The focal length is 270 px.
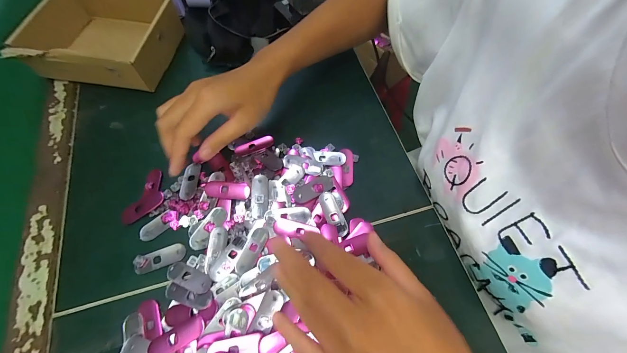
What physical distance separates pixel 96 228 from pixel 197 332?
0.532 feet

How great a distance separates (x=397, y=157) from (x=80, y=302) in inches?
14.87

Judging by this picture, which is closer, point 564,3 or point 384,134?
point 564,3

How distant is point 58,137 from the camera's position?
0.338 m

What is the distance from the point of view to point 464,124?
0.801 feet

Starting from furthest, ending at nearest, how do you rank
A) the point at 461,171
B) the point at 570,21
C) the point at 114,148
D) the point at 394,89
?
the point at 394,89
the point at 114,148
the point at 461,171
the point at 570,21

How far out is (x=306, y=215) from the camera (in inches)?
11.29

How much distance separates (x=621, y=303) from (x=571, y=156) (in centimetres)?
10.0

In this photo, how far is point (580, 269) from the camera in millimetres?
189

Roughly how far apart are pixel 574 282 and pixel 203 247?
1.031 ft

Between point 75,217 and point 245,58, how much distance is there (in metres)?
0.286

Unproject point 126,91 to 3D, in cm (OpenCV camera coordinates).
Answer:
(-25.7, -11.7, 36.8)

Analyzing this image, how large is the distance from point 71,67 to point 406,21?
0.419 metres

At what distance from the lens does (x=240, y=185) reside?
0.990 ft

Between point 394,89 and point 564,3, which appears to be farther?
point 394,89

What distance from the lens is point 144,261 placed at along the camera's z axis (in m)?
0.275

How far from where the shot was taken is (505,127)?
0.687 ft

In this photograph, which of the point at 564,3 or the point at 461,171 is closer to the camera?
the point at 564,3

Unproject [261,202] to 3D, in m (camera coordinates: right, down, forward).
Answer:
(-0.057, 0.029, 0.292)

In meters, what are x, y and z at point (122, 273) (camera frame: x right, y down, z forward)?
(-0.195, 0.099, 0.272)

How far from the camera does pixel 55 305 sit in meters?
0.259

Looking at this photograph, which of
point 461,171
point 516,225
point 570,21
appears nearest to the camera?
point 570,21

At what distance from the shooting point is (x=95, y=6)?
0.409m
